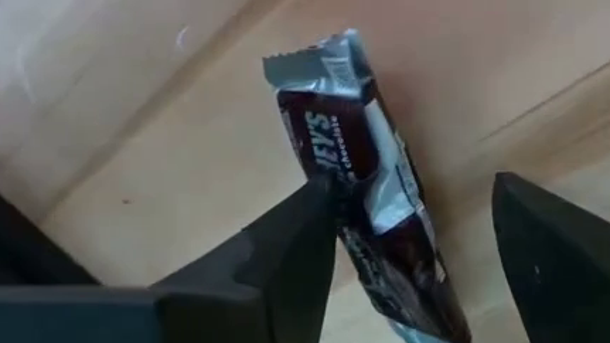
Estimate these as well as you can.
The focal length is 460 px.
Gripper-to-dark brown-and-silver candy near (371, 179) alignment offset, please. 0.4 inches left / 0.4 inches up.
